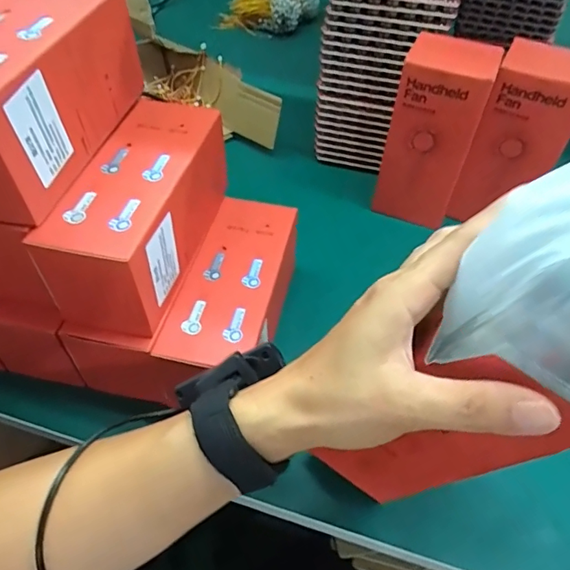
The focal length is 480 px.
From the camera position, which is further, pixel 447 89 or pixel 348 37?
pixel 348 37

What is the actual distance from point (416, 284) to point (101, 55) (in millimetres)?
290

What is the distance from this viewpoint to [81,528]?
0.248m

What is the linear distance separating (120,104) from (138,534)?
0.317 m

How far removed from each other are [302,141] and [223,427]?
19.16 inches

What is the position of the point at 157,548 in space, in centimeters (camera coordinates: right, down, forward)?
(-7.2, 14.9, 27.2)

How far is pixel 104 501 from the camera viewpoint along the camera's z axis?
0.816 feet

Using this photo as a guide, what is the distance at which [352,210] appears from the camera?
0.590 meters

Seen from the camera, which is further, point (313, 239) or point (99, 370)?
point (313, 239)

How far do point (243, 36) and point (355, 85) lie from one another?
1.367 ft

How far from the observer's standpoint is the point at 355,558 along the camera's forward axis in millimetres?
591

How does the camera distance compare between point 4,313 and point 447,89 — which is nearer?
point 4,313

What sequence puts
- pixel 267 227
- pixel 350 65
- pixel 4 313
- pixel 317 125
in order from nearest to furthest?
pixel 4 313
pixel 267 227
pixel 350 65
pixel 317 125

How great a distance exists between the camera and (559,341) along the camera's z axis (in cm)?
18.1

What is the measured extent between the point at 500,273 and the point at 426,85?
311mm

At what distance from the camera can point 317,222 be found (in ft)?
2.004

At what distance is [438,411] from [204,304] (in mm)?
233

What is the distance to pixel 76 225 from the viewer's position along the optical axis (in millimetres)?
324

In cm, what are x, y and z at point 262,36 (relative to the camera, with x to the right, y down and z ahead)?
(-4.1, -45.1, 87.7)

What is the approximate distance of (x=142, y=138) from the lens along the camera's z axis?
38.9 cm

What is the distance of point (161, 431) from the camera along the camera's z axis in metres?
0.259

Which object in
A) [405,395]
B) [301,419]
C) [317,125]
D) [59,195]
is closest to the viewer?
[405,395]

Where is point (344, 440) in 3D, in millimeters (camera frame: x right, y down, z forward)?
(28, 72, 225)
